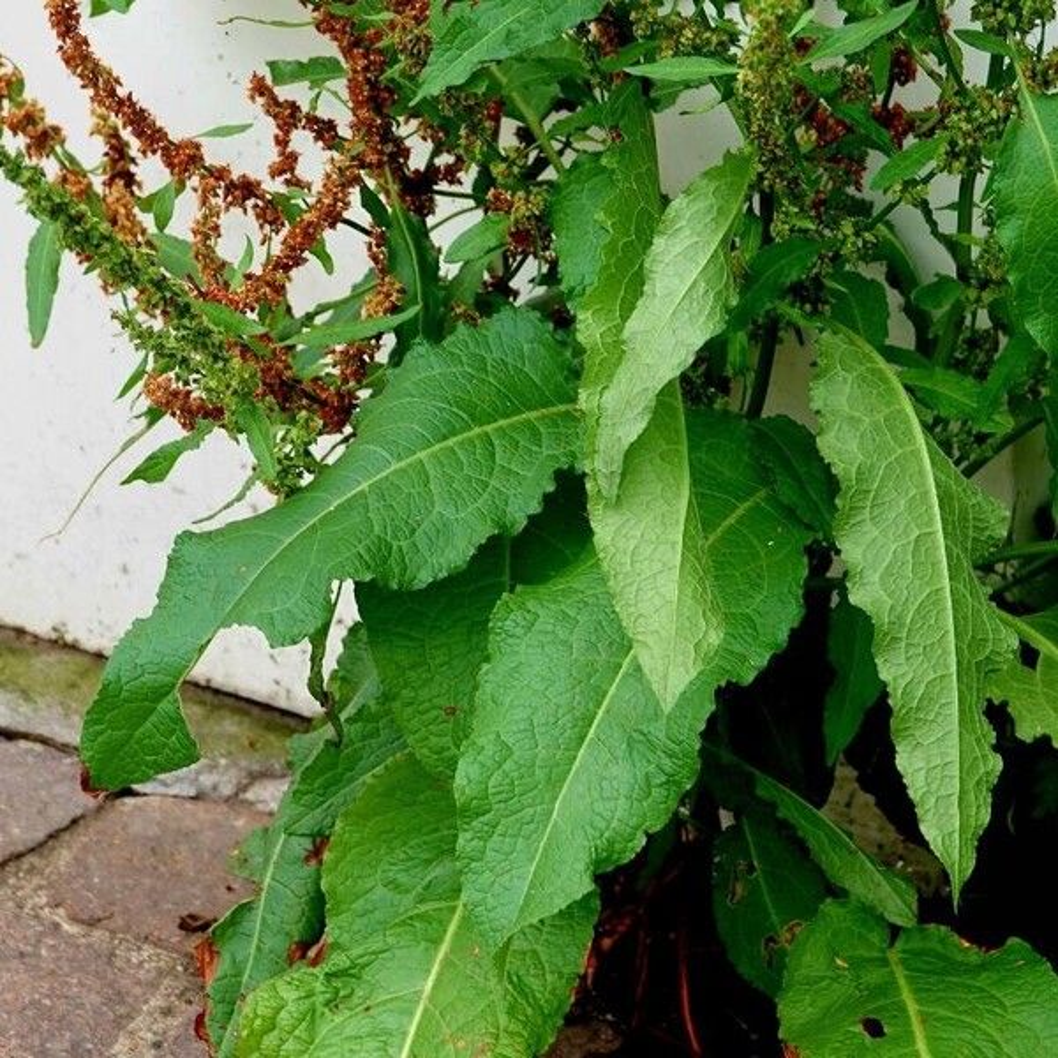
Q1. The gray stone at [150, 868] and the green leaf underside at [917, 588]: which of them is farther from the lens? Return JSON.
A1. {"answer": "gray stone"}

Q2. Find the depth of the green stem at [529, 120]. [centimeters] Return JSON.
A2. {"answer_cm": 127}

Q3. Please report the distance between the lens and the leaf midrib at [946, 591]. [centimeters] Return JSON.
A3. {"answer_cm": 104}

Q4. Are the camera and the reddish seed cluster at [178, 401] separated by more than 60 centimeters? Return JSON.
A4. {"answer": true}

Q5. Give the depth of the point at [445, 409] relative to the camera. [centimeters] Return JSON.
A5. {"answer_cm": 114}

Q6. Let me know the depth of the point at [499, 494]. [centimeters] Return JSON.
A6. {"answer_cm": 111}

